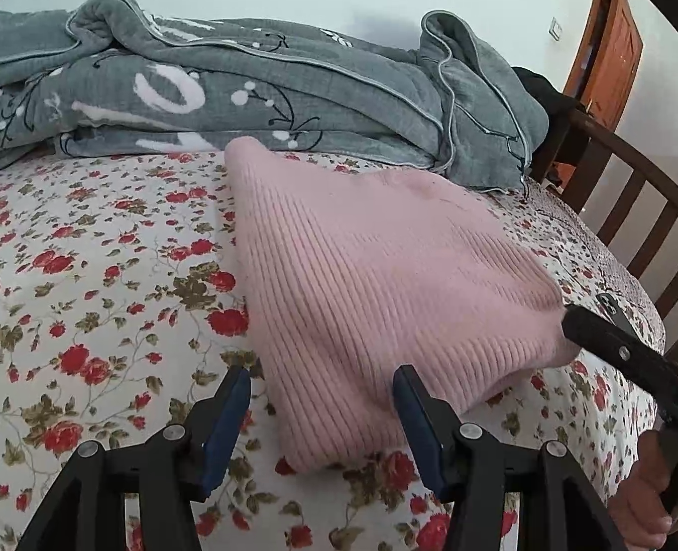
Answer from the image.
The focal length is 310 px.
How big is the depth gap between the surface at [434, 138] and the surface at [102, 398]? I need it in m. Answer: 0.392 metres
Which sits closer to the camera, the surface at [253, 243] or the surface at [444, 151], in this frame? Answer: the surface at [253, 243]
Give the depth of the surface at [104, 329] relative to the camera. I need it in m. Answer: 0.135 metres
I'm trying to figure out if the surface at [292, 418] or the surface at [325, 247] is closer to the camera. Which? Answer: the surface at [292, 418]
In the actual world, the surface at [325, 247] is how far from the surface at [104, 329]? I need it in m. Answer: 0.134 metres
Using depth, how far is the surface at [444, 151] from the surface at [434, 138]? I need it in m. Answer: 0.032 metres
How much is the distance from the surface at [102, 398] to the surface at [292, 418]? I need it in m. Answer: 0.093 metres
